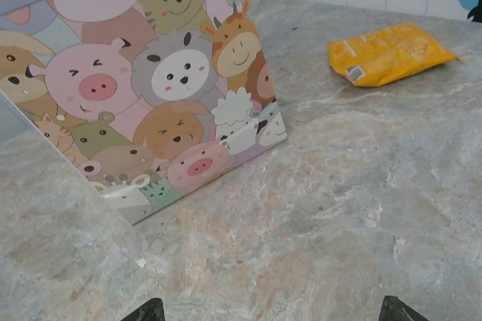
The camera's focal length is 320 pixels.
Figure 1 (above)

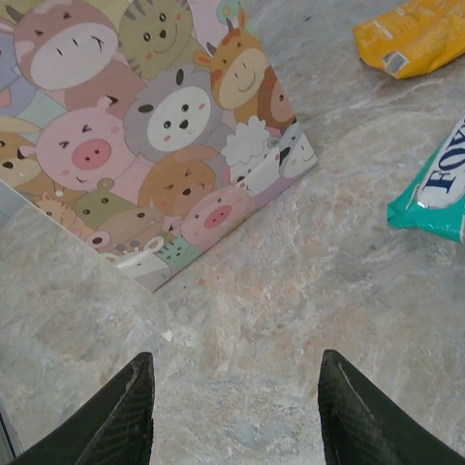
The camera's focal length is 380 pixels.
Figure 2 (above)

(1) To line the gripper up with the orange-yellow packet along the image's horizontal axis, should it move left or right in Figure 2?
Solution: right
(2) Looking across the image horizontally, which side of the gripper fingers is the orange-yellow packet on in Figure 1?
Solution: right
